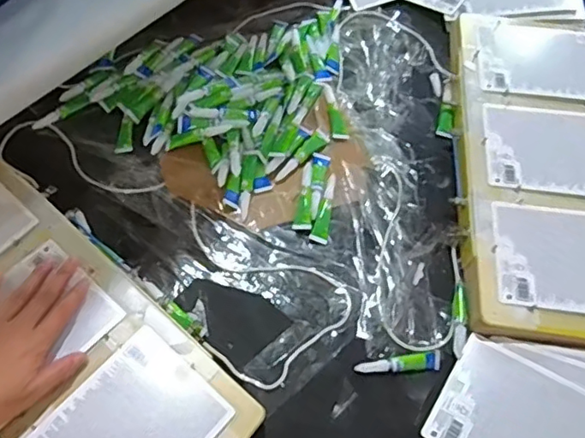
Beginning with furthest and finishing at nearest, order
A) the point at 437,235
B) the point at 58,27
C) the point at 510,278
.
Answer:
the point at 437,235 > the point at 510,278 > the point at 58,27

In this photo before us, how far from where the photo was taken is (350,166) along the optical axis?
25.90 inches

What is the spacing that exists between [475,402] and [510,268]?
0.444 feet

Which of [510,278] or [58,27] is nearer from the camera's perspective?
[58,27]

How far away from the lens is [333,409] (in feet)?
1.76

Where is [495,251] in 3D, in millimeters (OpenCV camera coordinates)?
(204, 32, 592)

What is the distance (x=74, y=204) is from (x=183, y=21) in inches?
11.82

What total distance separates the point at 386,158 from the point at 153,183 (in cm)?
27.3

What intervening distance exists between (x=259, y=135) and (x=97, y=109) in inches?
7.99

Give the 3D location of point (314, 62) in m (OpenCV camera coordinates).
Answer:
(0.027, -0.199, 0.717)

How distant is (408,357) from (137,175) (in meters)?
0.35

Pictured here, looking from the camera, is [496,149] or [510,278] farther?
[496,149]

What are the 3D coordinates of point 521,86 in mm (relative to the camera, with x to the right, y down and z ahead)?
(270, -158, 694)

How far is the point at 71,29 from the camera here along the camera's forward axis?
521 millimetres

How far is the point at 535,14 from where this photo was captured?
76.9 cm

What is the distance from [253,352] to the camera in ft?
1.81

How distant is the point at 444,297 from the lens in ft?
1.97

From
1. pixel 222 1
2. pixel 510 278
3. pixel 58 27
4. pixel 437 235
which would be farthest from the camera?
pixel 222 1

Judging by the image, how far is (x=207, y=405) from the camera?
1.584ft

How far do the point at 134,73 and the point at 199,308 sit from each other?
31.2cm

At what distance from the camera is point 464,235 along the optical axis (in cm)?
61.8

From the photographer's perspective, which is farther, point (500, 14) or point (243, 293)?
point (500, 14)

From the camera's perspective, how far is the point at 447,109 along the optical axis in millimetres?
706
